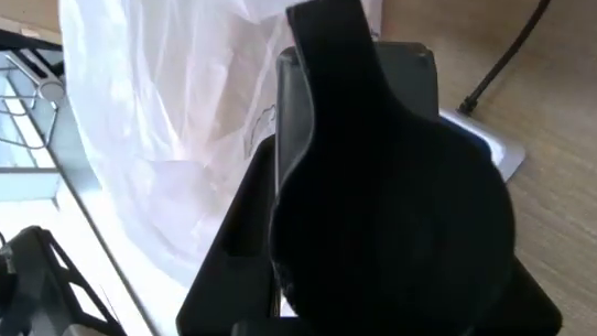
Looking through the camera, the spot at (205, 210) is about 36.5 cm away.
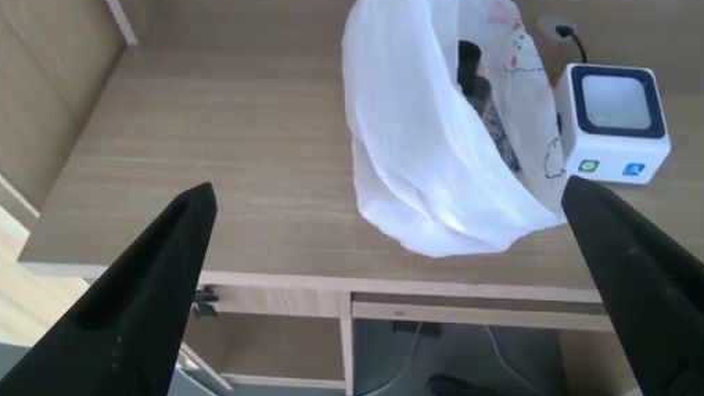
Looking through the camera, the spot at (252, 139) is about 51.4 cm away.
